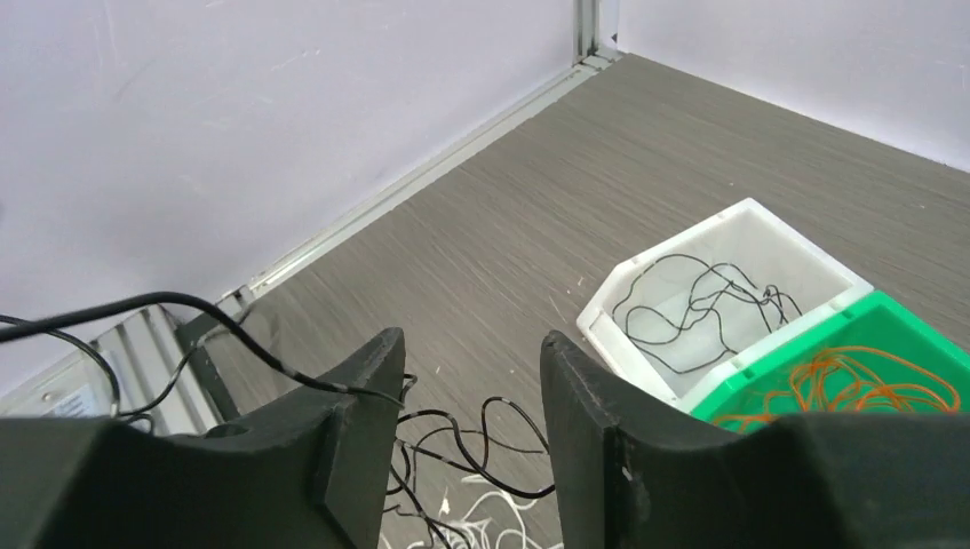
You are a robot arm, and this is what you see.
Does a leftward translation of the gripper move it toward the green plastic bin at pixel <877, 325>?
no

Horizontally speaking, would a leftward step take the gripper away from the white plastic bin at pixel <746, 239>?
yes

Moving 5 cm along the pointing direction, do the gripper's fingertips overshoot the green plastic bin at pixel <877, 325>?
no

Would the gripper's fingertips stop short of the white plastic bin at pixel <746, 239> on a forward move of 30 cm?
no

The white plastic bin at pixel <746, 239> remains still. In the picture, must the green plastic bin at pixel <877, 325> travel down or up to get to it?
up

